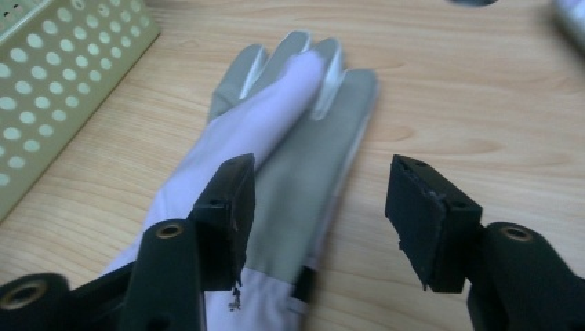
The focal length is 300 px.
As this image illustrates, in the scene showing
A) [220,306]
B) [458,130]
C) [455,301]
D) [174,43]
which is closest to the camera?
[220,306]

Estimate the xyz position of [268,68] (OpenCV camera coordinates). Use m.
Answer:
(-0.018, -0.073, 0.226)

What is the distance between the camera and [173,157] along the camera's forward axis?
22.4cm

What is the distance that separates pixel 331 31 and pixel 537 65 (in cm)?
15.7

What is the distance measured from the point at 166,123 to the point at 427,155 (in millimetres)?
197

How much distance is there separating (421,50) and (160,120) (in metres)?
0.218

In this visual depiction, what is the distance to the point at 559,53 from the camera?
0.696ft

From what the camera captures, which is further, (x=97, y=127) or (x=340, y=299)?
(x=97, y=127)

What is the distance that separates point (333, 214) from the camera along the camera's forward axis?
181 millimetres

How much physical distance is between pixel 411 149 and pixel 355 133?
0.040 meters

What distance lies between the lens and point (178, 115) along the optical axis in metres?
0.246

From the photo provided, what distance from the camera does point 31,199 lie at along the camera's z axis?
0.226 meters

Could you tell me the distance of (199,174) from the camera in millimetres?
163

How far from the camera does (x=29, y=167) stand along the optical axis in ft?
0.739

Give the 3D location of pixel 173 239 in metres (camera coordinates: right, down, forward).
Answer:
(-0.026, 0.016, 0.064)

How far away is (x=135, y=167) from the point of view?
22.5cm

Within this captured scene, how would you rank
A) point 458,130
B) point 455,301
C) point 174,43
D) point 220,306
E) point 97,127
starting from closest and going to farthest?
point 220,306 < point 455,301 < point 458,130 < point 97,127 < point 174,43

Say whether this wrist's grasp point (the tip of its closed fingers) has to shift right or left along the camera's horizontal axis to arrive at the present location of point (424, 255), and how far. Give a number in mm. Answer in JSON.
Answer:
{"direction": "right", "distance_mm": 25}

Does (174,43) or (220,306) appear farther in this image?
(174,43)

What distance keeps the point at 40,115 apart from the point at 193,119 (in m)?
0.111

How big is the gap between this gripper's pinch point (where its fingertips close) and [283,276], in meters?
0.044

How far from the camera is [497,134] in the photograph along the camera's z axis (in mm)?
188

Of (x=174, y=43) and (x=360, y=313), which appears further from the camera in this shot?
(x=174, y=43)

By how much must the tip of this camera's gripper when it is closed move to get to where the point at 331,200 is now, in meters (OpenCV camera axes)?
(0.013, 0.013, 0.053)

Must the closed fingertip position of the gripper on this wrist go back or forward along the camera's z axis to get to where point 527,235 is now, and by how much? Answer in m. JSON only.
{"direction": "back", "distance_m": 0.047}

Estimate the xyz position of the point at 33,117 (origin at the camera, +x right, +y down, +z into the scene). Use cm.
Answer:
(-19.0, -3.5, 21.9)

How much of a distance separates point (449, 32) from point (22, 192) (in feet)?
1.167
